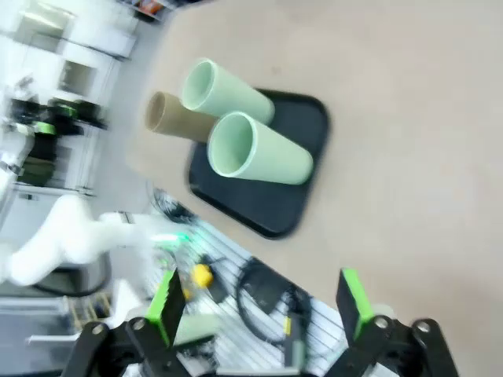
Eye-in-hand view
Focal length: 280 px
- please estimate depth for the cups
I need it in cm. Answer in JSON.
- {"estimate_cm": 35.1}
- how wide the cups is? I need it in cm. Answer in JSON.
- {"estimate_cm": 7.9}
